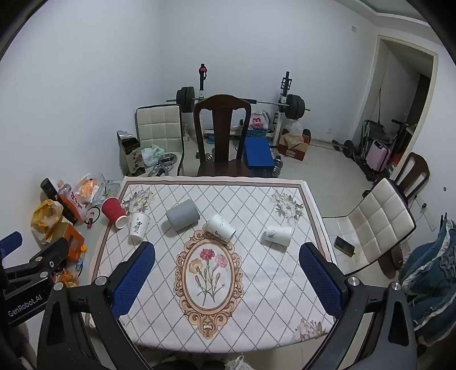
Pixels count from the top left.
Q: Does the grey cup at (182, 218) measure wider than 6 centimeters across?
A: yes
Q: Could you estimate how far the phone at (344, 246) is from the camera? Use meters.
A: 0.910 meters
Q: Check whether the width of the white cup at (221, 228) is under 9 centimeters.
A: yes
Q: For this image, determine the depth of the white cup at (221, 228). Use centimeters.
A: 58.0 centimeters
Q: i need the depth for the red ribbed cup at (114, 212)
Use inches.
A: 22.9 inches
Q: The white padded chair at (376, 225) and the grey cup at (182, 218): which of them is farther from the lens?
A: the white padded chair
